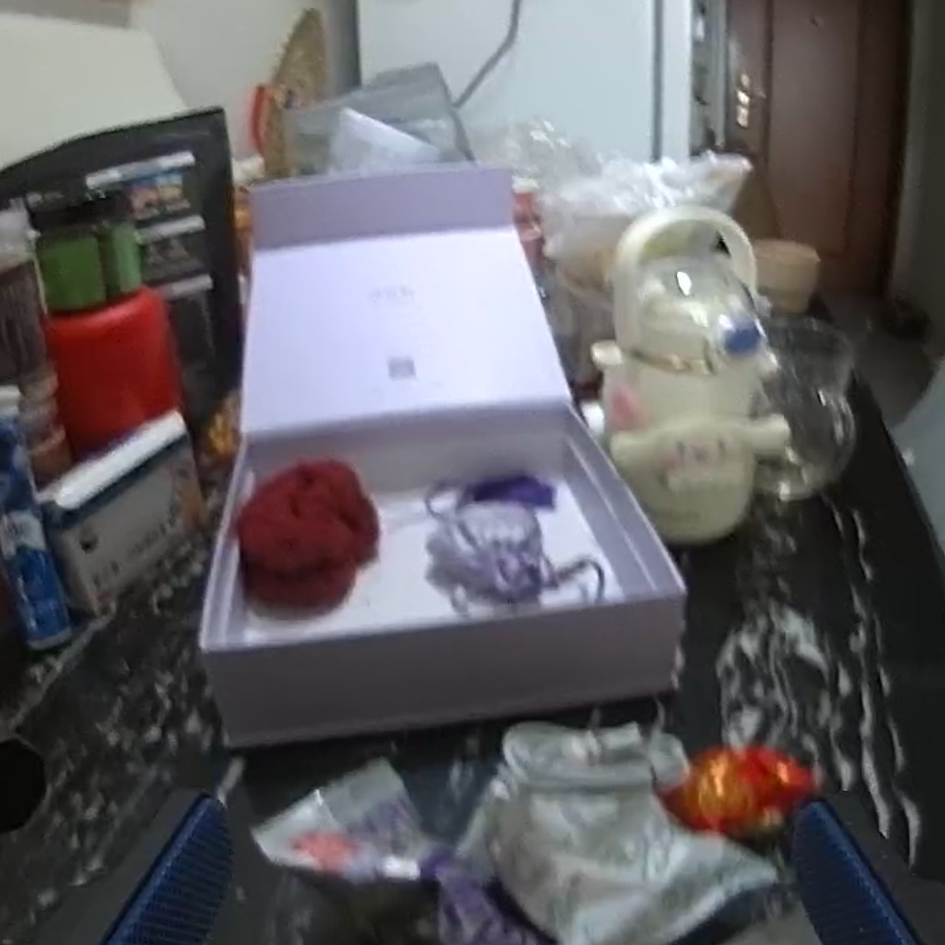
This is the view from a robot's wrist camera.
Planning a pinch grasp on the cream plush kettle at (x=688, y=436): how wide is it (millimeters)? Approx. 99 millimetres
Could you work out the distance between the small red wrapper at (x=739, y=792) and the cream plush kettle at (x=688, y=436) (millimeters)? Approx. 206 millimetres
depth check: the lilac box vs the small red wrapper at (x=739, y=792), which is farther The lilac box
